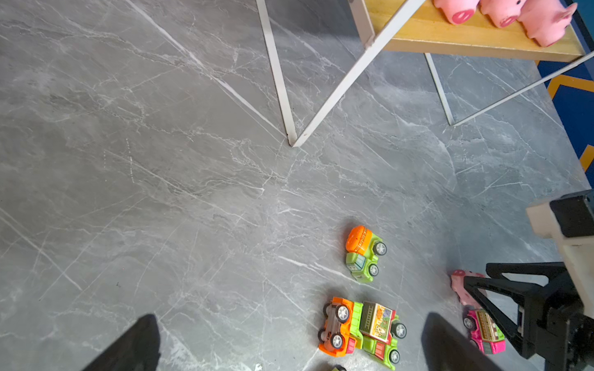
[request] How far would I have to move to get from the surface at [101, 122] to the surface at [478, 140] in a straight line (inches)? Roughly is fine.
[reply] 21 in
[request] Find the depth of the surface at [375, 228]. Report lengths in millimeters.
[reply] 335 mm
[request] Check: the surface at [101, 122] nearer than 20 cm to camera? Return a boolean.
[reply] false
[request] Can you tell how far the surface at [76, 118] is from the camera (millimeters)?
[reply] 241 mm
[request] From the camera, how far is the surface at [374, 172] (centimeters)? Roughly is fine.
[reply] 36 cm
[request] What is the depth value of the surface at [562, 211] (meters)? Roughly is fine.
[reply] 0.24 m
